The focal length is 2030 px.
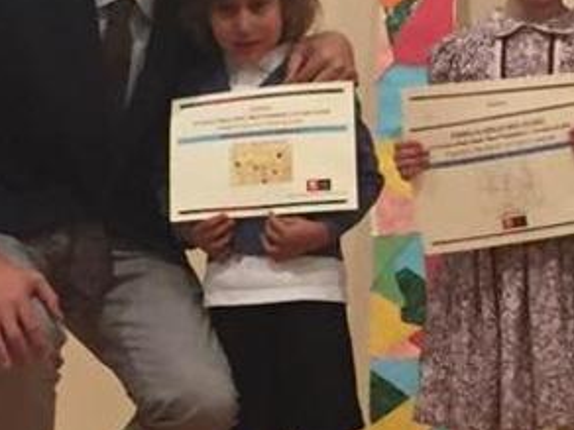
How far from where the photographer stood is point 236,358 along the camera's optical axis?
2.82m

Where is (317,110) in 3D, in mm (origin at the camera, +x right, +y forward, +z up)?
(41, 2729, 139)

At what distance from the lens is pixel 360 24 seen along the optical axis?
3.77 metres

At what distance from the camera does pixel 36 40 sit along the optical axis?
2.80 meters

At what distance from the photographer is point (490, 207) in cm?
270

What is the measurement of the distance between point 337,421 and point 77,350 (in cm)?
127

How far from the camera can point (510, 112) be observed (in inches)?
106

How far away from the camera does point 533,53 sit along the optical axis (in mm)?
2739

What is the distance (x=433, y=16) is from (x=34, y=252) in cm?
114

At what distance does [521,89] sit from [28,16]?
68 cm

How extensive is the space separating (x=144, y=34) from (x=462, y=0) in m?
1.00

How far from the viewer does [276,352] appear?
281cm

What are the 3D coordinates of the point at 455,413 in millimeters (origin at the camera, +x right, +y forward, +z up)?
(226, 2737, -268)

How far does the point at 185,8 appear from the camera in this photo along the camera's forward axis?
2.83m

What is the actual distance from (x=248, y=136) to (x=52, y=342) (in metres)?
0.37

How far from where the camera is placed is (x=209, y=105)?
2767mm

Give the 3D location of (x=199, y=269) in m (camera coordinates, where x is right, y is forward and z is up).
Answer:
(-0.16, 3.79, -0.10)

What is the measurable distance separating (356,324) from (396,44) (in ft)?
1.74
